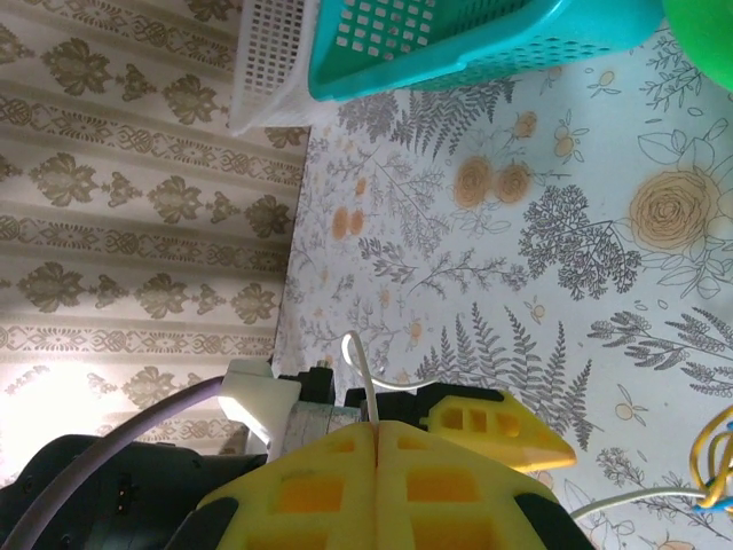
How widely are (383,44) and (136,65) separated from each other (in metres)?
0.391

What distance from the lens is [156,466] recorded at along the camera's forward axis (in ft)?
0.605

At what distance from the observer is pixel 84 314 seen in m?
0.606

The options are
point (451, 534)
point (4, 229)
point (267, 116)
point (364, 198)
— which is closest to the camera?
point (451, 534)

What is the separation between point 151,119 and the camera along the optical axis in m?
0.603

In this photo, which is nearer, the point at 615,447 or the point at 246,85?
the point at 615,447

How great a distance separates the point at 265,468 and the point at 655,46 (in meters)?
0.276

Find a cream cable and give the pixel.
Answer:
(360,369)

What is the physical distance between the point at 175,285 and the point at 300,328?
212 millimetres

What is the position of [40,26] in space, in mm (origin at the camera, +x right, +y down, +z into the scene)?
(-393, -296, 529)

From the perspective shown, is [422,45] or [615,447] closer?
[615,447]

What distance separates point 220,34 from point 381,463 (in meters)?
0.697

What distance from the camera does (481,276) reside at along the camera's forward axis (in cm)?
32.3

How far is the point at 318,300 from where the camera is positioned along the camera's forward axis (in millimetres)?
552

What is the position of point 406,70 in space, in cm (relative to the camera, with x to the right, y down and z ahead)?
(2.0, -11.1, 24.1)

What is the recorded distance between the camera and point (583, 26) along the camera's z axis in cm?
19.5

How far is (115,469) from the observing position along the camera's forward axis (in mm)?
169

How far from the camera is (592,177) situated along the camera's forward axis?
0.255 m
